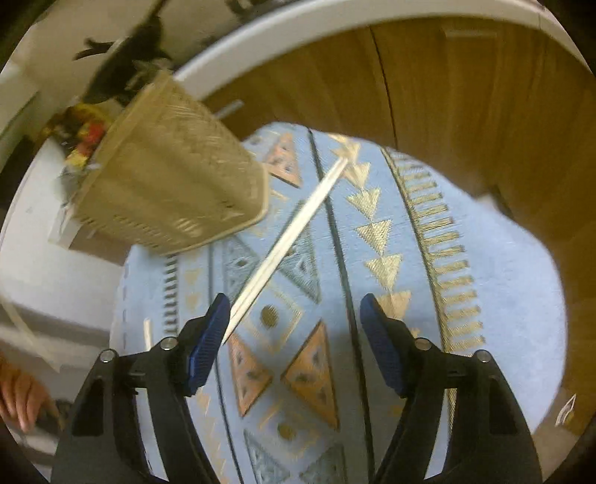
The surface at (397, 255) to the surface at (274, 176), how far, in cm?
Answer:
Estimated: 13.4 cm.
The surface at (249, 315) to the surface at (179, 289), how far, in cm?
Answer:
Estimated: 10.5 cm.
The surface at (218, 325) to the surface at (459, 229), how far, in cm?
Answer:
Estimated: 15.5 cm.
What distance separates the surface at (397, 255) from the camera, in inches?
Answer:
Maybe 5.6 in.
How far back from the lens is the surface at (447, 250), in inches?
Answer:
Looks like 5.0 in.
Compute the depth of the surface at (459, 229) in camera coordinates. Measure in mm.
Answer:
Estimated at 125 mm.
